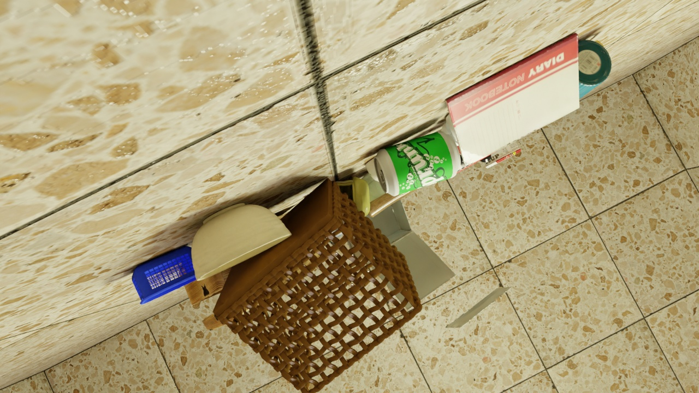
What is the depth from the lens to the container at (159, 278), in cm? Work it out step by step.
Edges: (134, 287), (192, 261)
Physical size across the view: about 11.0 cm
Apparent size = sqrt((192 - 134)^2 + (287 - 261)^2) = 64 px
Focal length: about 500 px
Depth = focal length * physical size / apparent size = 500 * 11.0 / 64 = 85.9 cm
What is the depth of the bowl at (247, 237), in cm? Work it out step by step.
Edges: (192, 266), (282, 221)
Physical size across the view: about 14.8 cm
Apparent size = sqrt((282 - 192)^2 + (266 - 221)^2) = 101 px
Depth = focal length * physical size / apparent size = 500 * 14.8 / 101 = 73.3 cm
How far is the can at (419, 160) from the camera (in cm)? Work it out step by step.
Edges: (372, 175), (457, 147)
Physical size across the view: about 16.1 cm
Apparent size = sqrt((457 - 372)^2 + (175 - 147)^2) = 89 px
Depth = focal length * physical size / apparent size = 500 * 16.1 / 89 = 90.4 cm
